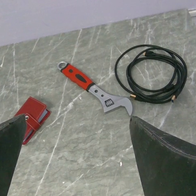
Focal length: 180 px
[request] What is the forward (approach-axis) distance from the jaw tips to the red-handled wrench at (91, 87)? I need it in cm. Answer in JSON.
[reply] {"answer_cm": 23.2}
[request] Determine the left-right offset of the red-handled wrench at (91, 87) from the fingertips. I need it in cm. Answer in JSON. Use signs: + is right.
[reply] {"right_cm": 2.5}
